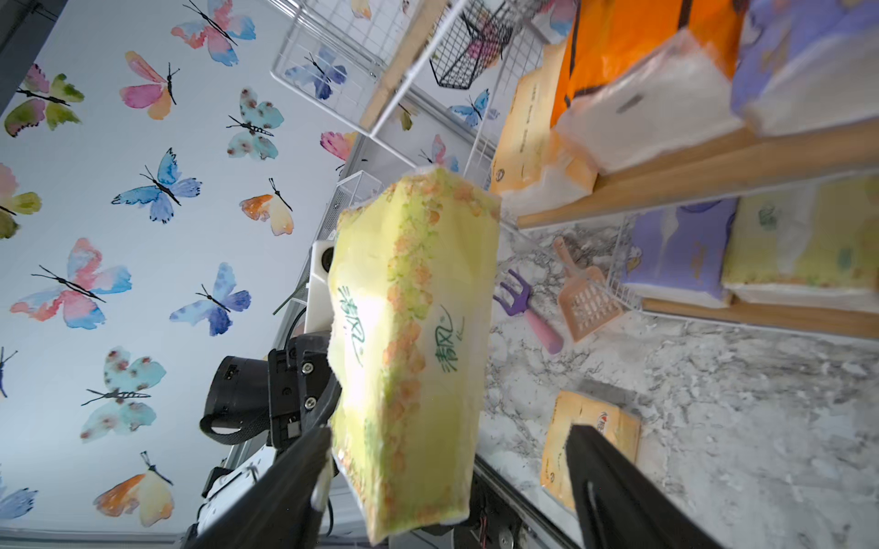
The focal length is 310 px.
Question: The bright orange pack — how far ahead of the fingertips along the approach axis?
Answer: About 13.9 cm.

Question: Quick one: is the bright orange pack leftward of the tool tip?
Answer: No

Question: To center the gripper's aim on the bright orange pack, which vertical direction in the camera picture?
Answer: Shift up.

